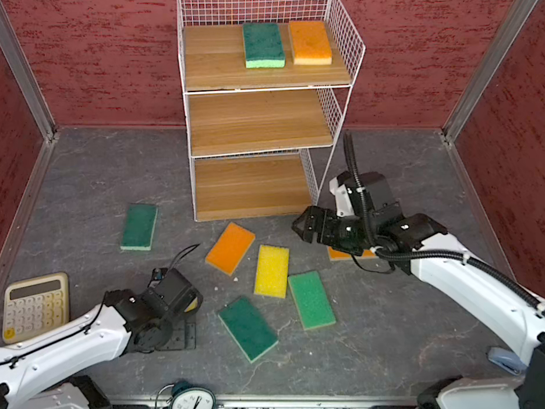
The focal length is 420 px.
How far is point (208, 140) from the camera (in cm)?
87.1
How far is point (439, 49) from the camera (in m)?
1.06
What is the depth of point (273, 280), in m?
0.93
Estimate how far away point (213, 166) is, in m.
1.13
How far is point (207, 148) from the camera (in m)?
0.86
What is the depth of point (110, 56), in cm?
108.0
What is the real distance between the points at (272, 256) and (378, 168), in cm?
41.4
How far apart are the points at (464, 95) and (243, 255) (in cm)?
75.8
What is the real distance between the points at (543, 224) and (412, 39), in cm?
50.7
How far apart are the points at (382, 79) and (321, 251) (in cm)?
49.3
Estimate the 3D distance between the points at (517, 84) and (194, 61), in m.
0.78
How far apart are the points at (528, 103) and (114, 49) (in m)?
0.99
